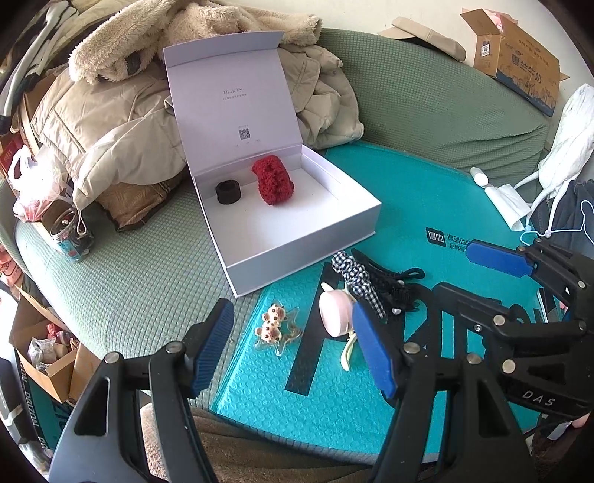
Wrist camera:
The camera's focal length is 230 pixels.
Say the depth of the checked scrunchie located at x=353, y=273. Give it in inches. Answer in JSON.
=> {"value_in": 10.1}
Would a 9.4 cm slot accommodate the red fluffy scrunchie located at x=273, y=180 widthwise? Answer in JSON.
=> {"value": true}
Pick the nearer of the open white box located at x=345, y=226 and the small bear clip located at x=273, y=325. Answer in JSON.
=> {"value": "small bear clip"}
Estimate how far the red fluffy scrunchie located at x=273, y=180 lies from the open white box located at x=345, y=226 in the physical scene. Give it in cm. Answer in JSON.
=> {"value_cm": 13.5}
